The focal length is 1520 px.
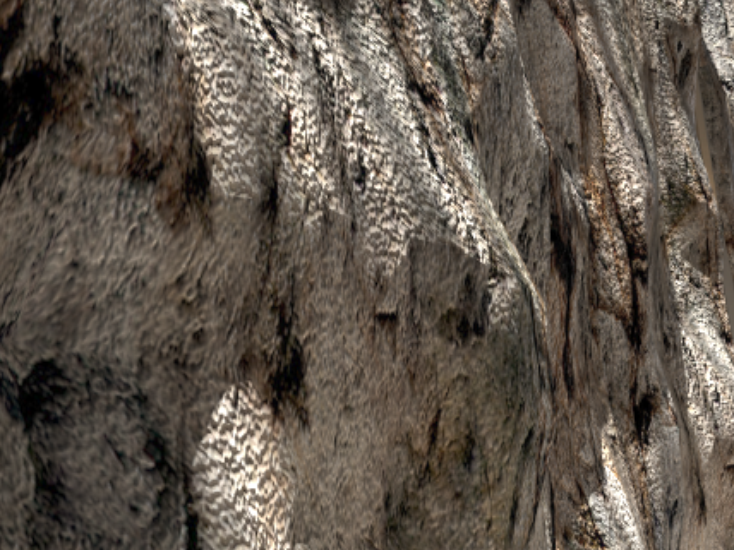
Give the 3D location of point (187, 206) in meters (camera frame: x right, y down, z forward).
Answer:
(-0.32, -0.12, 2.75)

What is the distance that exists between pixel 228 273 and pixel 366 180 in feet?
2.10

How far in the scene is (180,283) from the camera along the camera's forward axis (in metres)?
2.76

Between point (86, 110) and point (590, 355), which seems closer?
point (86, 110)

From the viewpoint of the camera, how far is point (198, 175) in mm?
2789

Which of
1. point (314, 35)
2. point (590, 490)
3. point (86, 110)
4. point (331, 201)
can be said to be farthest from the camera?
point (590, 490)

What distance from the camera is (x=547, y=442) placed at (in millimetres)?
3960

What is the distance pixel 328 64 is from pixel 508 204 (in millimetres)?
1441

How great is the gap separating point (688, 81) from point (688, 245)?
96 centimetres

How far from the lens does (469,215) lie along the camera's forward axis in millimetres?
3768

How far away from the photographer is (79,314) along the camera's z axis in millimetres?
2603

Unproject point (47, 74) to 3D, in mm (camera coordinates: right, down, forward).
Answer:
(-490, -311, 2400)

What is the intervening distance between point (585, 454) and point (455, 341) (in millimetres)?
1697

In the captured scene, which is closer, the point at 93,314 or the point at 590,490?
the point at 93,314

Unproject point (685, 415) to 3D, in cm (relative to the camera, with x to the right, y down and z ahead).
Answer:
(140, 62, 666)

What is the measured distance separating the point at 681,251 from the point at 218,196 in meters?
4.90

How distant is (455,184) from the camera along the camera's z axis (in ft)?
12.5

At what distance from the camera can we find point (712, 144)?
9.63 metres

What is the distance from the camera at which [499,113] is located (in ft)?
15.4

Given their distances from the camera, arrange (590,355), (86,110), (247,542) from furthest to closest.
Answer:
(590,355) > (247,542) > (86,110)

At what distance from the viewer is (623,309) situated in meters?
5.88

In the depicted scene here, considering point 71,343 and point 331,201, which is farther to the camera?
point 331,201

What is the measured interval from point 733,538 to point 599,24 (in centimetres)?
245
